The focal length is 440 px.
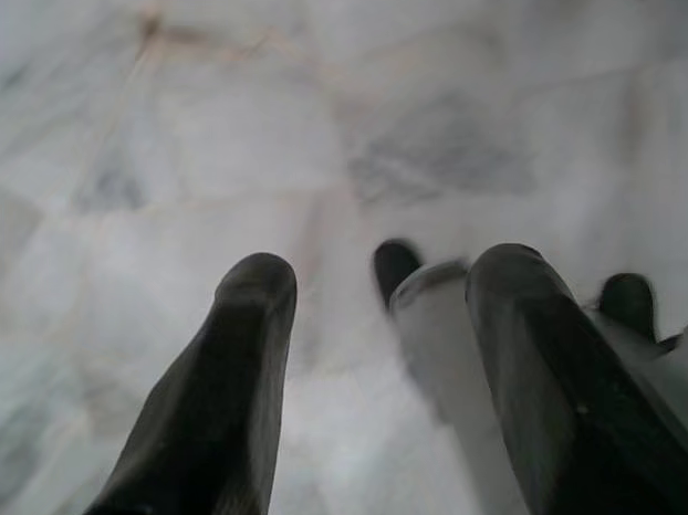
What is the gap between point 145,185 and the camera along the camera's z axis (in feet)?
2.07

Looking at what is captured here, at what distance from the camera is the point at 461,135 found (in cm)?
59.8

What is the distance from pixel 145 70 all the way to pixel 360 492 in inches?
26.98

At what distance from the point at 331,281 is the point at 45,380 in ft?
1.49

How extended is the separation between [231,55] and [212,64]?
0.03m

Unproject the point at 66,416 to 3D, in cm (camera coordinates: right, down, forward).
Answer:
(-41.4, 23.7, 65.5)

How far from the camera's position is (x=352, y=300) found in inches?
24.68

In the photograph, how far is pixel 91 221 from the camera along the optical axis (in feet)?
2.10

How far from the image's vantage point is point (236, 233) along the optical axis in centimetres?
62.8

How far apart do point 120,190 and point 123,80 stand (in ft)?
0.51

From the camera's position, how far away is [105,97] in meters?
0.62

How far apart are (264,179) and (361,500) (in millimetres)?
494

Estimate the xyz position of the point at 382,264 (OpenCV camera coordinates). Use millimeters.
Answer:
(52, 9, 605)

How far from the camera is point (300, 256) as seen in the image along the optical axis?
24.63 inches

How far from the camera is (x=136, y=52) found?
614mm

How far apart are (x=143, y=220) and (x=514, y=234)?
1.739ft

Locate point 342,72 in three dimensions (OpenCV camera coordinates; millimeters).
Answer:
(-2, -250, 591)

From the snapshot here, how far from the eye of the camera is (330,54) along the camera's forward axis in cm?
59.1
